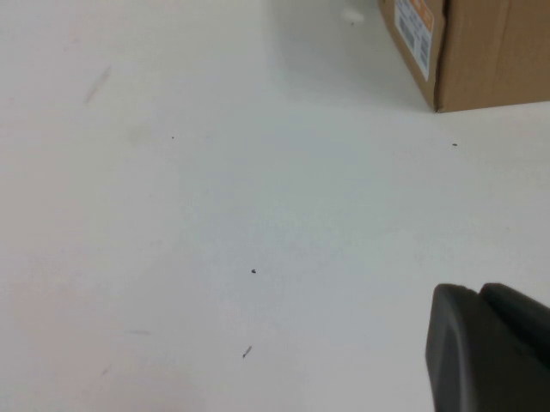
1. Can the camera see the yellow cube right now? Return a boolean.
False
2. distance from camera to the surface at (428, 222) (cm)? Roughly is fine. Reply in plain English.
The camera is 28 centimetres from the surface at (428, 222).
3. What depth does the camera see the box at (cm)? Roughly is fine. Reply in plain English.
Estimated at 32 centimetres.
